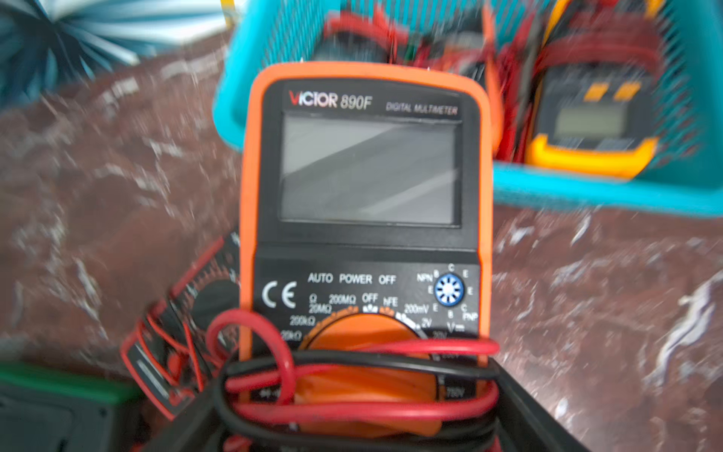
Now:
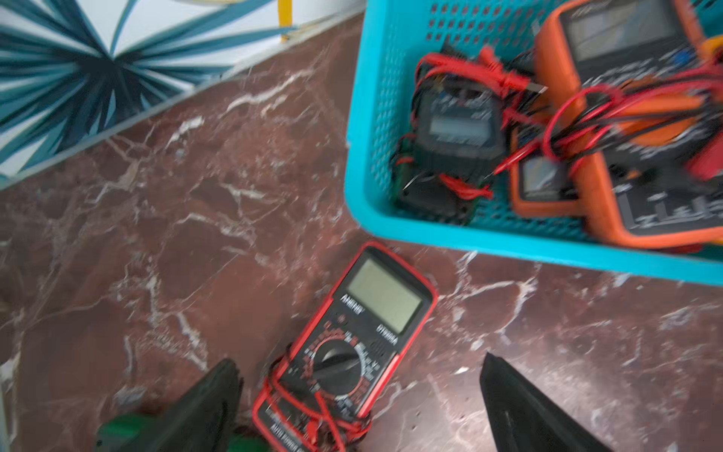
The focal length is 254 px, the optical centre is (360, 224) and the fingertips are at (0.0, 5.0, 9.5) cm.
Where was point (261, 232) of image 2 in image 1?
[175, 186]
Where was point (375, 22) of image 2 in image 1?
out of view
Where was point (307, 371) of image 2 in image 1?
[187, 308]
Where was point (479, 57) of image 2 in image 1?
[376, 14]
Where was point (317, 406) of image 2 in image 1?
[185, 341]
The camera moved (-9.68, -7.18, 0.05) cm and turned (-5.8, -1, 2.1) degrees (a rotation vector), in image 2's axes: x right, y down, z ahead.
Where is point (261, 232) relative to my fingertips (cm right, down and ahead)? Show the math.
Match in image 1: (175, 186)
Lens distortion: small
With the camera's turn undone = (175, 186) rotated by (5.8, 1, -2.1) degrees = (177, 167)
Shift in x = 177 - 261 = -84 px
Pixels from centre = 177 - 360 = -183 px
Depth = (focal length × move right - pixels from centre × move ahead) / shift = (254 × (-9.68) - (-183) × 0.05) / (-84) = (-2458.72 - (-9.15)) / (-84) = -2449.57 / (-84) = 29.2 cm
Right of the camera ≈ -11.5 cm
Down from the camera ≈ 0.8 cm
Offset = (right, down, depth) - fingertips = (-11.5, 0.8, 29.2) - (0.0, 5.0, 9.5) = (-11.5, -4.2, 19.7) cm
If I closed now, would that point be between the fingertips? no
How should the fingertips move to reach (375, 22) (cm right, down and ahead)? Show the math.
Match in image 1: out of view, so can't triangulate
Depth by eye ≈ 20.1 cm
Right of the camera ≈ 1.2 cm
Down from the camera ≈ -15.1 cm
Offset = (right, down, depth) - fingertips = (1.2, -15.1, 20.1) - (0.0, 5.0, 9.5) = (1.2, -20.1, 10.6) cm
If I closed now, would that point be between the fingertips? no
